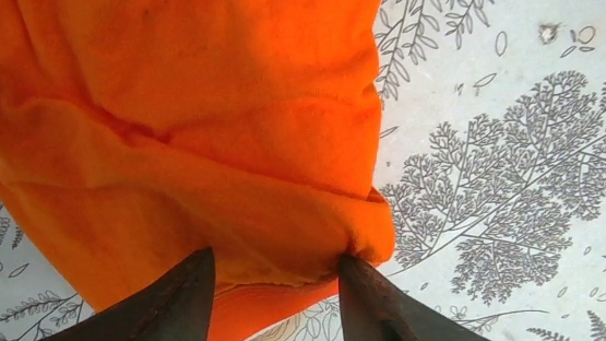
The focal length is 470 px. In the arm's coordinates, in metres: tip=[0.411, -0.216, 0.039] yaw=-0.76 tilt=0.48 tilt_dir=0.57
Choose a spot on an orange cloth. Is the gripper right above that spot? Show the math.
Orange cloth: pixel (146, 73)
Where the gripper would land: (276, 268)
Error right in the image ≈ -0.035 m
Error up in the image ≈ 0.060 m
Image right, in the arm's axes = (cos(yaw), sin(yaw)) = (cos(-0.76), sin(-0.76)) = (0.725, -0.689)
Image up, in the arm's axes = (-sin(yaw), cos(yaw)) = (0.689, 0.725)
Move = error right × image right + error up × image up = -0.035 × (0.725, -0.689) + 0.060 × (0.689, 0.725) = (0.016, 0.068) m
Target = tip + move = (0.411, -0.216) + (0.016, 0.068) = (0.427, -0.148) m
Length of the move = √(0.016² + 0.068²) = 0.070 m
Lined up (within 0.02 m)? 0.070 ≥ 0.02, so no
